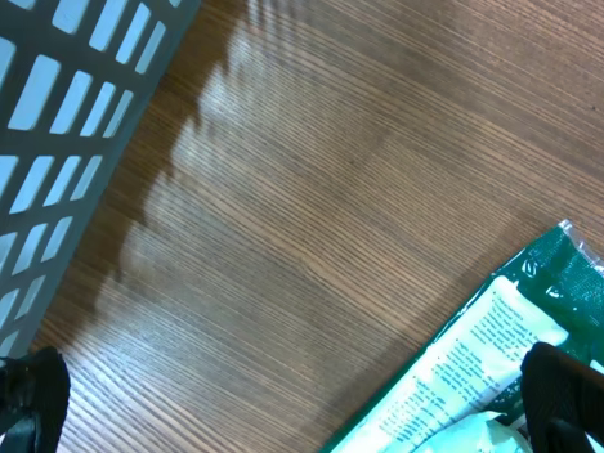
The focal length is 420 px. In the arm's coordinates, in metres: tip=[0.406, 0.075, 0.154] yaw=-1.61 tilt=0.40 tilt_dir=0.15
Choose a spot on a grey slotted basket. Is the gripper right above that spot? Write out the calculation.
Grey slotted basket: at (30, 66)
Where the gripper would land: (325, 259)
Offset right in the image ≈ -0.096 m
Offset up in the image ≈ 0.083 m
Image right, in the arm's axes = (cos(yaw), sin(yaw)) = (cos(-1.61), sin(-1.61)) = (-0.039, -0.999)
Image up, in the arm's axes = (-sin(yaw), cos(yaw)) = (0.999, -0.039)
Move = offset right · image right + offset up · image up = -0.096 · (-0.039, -0.999) + 0.083 · (0.999, -0.039) = (0.087, 0.093) m
New position = tip + move = (0.406, 0.075) + (0.087, 0.093) = (0.493, 0.168) m
Distance to move = √(0.087² + 0.093²) = 0.127 m
Lined up (within 0.02 m)? 0.127 ≥ 0.02, so no
